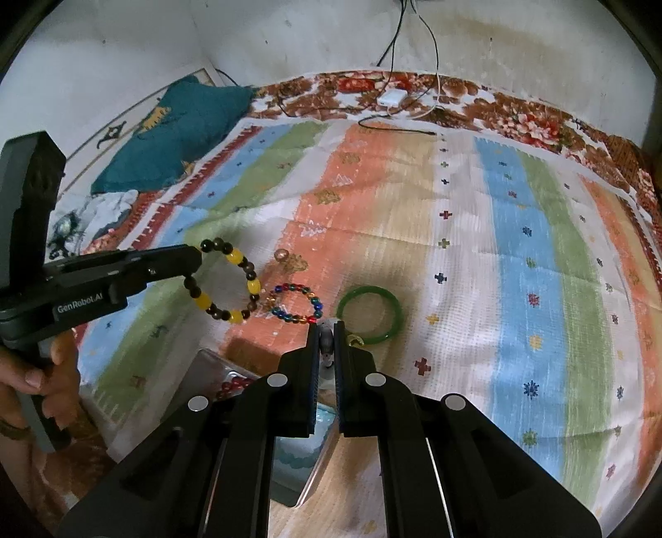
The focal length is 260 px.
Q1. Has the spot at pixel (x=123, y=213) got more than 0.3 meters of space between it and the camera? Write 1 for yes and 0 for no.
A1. 1

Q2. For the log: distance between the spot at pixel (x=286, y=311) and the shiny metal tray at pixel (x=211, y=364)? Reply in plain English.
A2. Around 0.112 meters.

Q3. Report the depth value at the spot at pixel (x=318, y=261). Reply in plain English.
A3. That's 0.341 meters.

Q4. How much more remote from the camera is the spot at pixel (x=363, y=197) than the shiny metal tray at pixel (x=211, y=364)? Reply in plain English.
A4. by 0.184 meters

